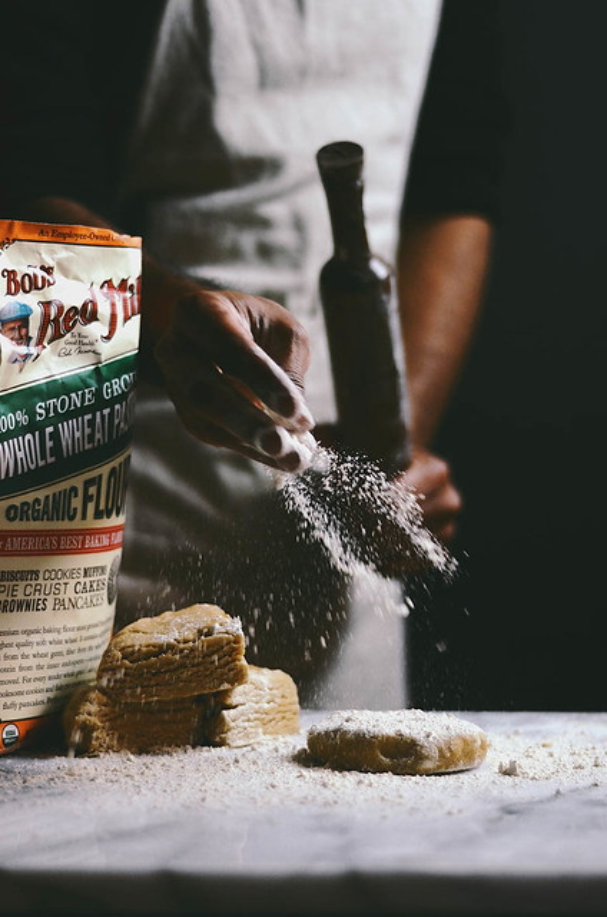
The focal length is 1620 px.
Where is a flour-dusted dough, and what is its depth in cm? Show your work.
Position in the image: (397, 742)
Endpoints: (308, 738), (486, 745)
Size in pixels = sqrt((486 - 308)^2 + (745 - 738)^2) = 178 px
Actual size ≈ 9.5 cm
Distance = focal length * actual size / size in pixels = 1620 * 9.5 / 178 = 86.5 cm
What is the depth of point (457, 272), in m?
1.23
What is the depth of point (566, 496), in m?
1.25
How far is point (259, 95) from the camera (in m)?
1.17
